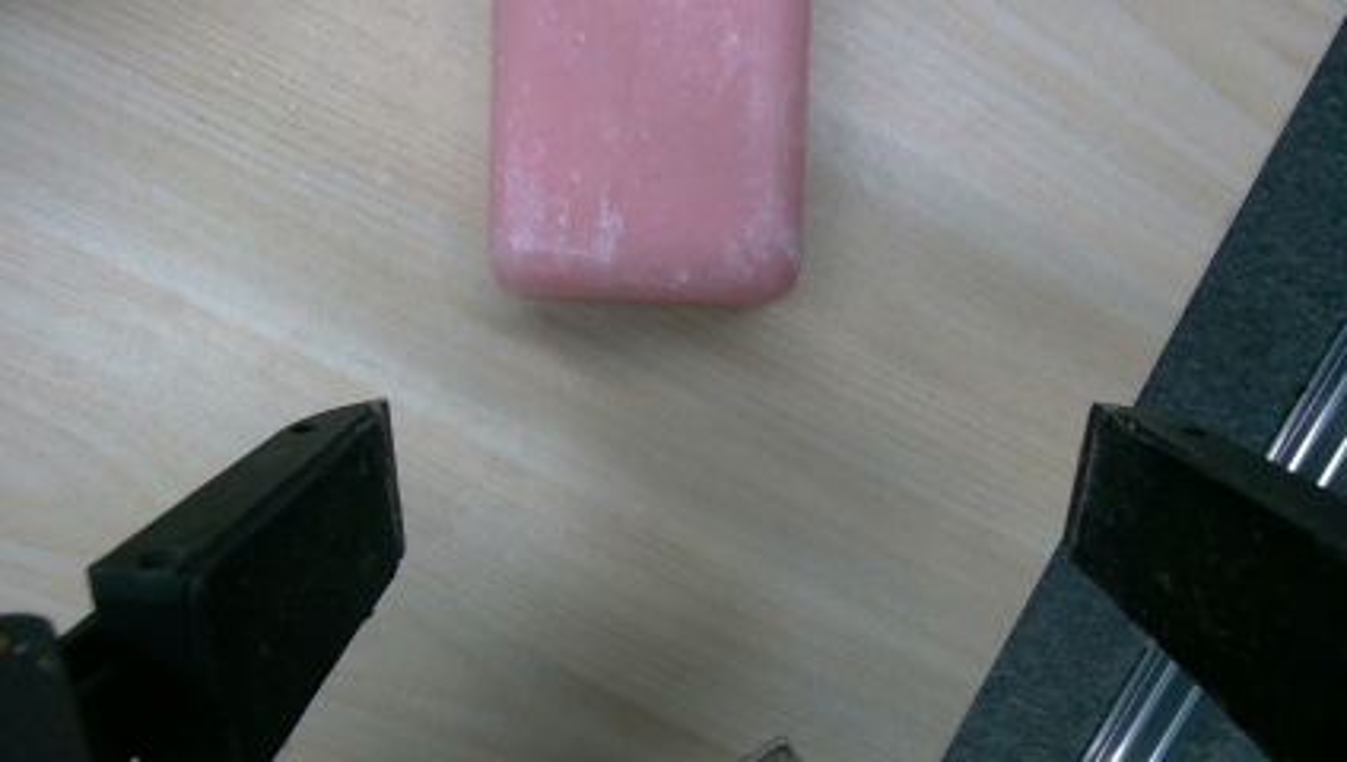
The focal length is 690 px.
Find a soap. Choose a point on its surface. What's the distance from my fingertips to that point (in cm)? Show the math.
Where the fingertips would meet: at (726, 433), depth ~ 11.2 cm
Soap: at (646, 147), depth ~ 11.1 cm
Ahead = object depth - fingertip depth = 11.1 - 11.2 = -0.1 cm
Right of the fingertips ~ -1.3 cm
Down from the fingertips ~ -4.6 cm
Total distance = sqrt(ahead**2 + right**2 + down**2) = sqrt((-0.1)**2 + (-1.3)**2 + (-4.6)**2) = 4.8 cm
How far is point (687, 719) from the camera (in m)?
0.151
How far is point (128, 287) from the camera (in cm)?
14.1
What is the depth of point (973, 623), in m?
0.150
